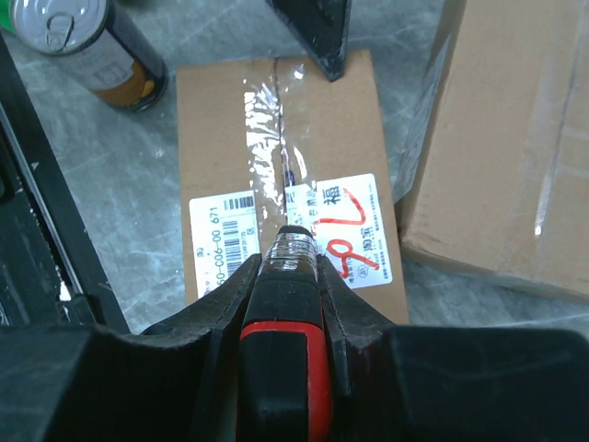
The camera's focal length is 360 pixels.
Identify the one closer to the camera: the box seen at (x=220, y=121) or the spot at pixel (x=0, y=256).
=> I'd say the box seen at (x=220, y=121).
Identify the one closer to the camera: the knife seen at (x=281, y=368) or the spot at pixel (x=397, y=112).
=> I'd say the knife seen at (x=281, y=368).
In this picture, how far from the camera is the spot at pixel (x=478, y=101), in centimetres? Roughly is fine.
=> About 24 centimetres from the camera.
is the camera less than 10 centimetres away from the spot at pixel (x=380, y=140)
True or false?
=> false
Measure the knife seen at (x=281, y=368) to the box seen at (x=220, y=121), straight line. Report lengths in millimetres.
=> About 221 millimetres.
